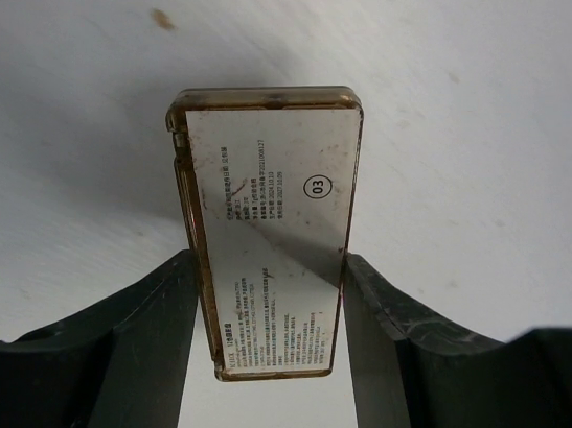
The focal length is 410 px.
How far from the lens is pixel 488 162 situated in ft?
0.628

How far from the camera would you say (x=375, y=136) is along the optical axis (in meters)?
0.166

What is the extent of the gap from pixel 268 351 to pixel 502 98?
14.3cm

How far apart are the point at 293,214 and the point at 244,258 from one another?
0.024 metres

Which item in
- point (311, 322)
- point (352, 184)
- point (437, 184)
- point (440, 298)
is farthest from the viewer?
point (440, 298)

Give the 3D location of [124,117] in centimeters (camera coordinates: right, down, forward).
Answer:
(-5.3, -3.2, 13.4)

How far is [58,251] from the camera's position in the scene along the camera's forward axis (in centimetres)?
15.7

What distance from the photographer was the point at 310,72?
143 millimetres

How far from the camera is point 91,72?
0.124 meters

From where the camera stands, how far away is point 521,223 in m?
0.226

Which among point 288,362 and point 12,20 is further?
point 288,362

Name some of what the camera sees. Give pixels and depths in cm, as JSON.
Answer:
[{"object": "brown rectangular case", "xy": [268, 243], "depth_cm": 13.2}]

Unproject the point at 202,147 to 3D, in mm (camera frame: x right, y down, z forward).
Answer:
(-22, -18, 110)

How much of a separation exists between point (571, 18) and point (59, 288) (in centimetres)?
23.1

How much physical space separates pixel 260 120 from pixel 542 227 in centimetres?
20.1

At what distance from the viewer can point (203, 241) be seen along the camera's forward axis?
0.130 metres

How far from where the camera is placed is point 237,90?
0.360ft

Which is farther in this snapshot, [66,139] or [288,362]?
[288,362]
